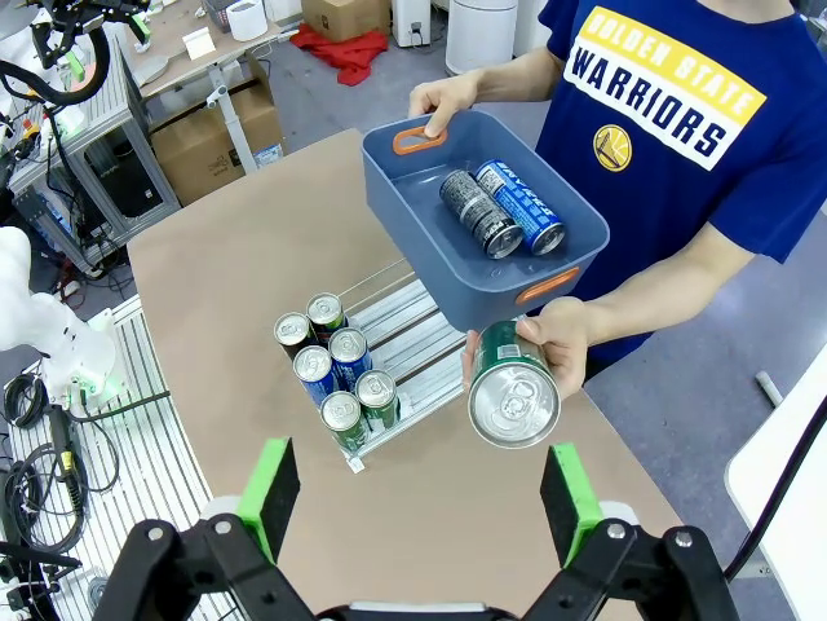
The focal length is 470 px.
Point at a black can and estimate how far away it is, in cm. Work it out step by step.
Position in the image: (474, 212)
Opposite edges: (465, 228), (494, 201)
Size in pixels = sqrt((494 - 465)^2 + (228 - 201)^2) = 40 px
Physical size ≈ 4.6 cm
Distance from the camera = focal length * physical size / size in pixels = 470 * 4.6 / 40 = 54.0 cm
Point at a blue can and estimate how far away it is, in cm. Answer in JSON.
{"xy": [517, 207], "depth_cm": 53.1}
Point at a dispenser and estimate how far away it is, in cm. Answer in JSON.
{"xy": [420, 339], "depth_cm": 76.7}
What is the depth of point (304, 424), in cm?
70.9
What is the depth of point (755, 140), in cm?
40.2
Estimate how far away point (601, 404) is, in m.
1.633
